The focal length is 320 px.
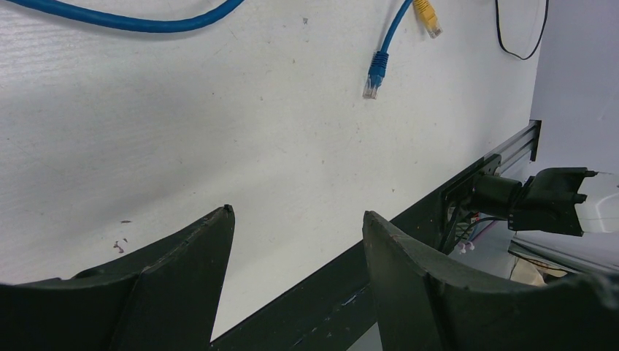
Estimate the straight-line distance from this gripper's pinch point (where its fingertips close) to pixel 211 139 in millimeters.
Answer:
96

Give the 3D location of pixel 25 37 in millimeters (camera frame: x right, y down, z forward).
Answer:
(-128, -64, 142)

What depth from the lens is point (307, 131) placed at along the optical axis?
0.862ft

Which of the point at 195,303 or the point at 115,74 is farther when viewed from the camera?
the point at 115,74

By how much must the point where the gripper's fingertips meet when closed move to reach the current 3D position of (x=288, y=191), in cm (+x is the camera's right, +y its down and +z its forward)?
(-1.1, -0.6, 11.6)

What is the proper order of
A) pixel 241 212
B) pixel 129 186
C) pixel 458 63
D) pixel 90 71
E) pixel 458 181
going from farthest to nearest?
pixel 458 181, pixel 458 63, pixel 241 212, pixel 129 186, pixel 90 71

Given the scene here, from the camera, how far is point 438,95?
38.5cm

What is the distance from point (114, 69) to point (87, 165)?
53mm

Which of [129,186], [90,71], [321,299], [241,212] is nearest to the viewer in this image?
[90,71]

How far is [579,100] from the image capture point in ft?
1.975

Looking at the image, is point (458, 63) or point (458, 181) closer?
point (458, 63)

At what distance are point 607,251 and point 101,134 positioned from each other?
2.979ft

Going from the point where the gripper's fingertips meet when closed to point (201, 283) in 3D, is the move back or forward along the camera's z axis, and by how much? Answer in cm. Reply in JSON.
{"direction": "back", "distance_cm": 4.2}

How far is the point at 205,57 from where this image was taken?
19.6 centimetres

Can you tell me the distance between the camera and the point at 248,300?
263 mm

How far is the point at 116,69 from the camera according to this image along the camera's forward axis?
0.166 meters

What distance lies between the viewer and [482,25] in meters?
0.419

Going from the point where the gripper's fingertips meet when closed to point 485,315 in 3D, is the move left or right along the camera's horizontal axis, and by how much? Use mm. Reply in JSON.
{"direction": "right", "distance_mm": 32}

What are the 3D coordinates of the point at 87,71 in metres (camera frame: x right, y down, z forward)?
(-0.112, -0.055, 0.159)

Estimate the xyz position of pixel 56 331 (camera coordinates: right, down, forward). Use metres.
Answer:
(-0.041, 0.025, 0.051)

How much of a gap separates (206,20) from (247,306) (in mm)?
214

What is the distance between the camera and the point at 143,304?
7.1 cm

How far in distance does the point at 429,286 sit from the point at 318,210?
0.227m

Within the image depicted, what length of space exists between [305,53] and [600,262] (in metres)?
0.807

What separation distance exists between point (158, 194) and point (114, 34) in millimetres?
92

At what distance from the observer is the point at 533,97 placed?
659mm
